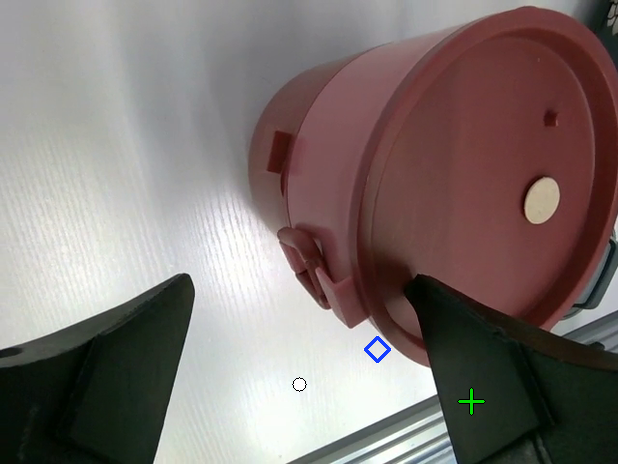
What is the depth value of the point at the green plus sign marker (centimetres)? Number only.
9.9
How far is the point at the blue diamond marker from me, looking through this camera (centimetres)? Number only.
37.3
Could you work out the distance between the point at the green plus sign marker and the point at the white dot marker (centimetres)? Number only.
26.8
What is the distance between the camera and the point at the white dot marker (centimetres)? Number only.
34.5
